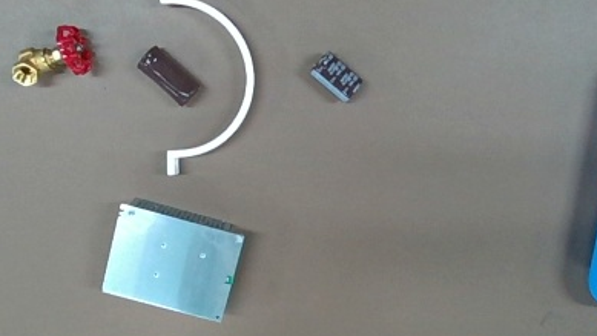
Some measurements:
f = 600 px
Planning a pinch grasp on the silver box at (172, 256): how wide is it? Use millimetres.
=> about 130 mm
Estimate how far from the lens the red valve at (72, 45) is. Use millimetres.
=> about 575 mm
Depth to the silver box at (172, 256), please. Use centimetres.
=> about 61.2 cm
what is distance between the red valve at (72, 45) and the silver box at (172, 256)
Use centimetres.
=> about 23.3 cm
